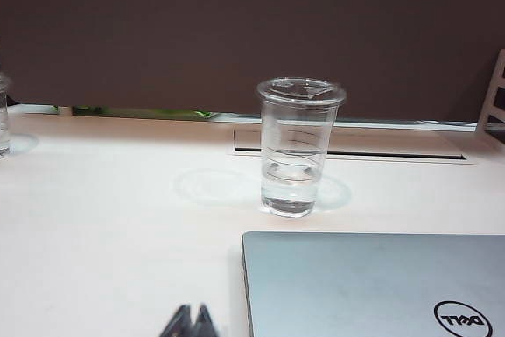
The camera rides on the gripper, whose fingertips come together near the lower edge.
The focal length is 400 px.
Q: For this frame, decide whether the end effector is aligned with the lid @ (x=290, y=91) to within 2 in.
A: No.
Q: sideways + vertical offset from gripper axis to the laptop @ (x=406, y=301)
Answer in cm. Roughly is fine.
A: Right 15 cm / down 17 cm.
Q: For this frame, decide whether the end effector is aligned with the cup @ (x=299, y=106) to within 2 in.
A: No.
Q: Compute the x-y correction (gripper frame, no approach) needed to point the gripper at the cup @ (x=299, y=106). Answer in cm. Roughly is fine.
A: Right 7 cm / down 6 cm.
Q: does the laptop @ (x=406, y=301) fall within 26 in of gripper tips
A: Yes.
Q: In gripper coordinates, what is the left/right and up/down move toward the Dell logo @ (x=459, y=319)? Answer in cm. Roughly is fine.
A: Right 18 cm / down 17 cm.
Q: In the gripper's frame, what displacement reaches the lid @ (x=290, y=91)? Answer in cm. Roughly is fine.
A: Right 7 cm / down 6 cm / forward 34 cm.
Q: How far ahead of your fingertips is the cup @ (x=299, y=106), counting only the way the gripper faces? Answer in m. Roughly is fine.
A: 0.31 m.
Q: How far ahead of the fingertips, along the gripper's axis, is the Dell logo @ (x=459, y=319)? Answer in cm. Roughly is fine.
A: 15 cm.
